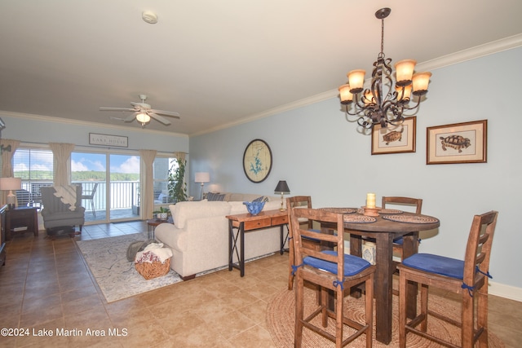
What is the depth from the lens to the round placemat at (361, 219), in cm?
209.0
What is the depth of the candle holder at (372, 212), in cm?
240.2
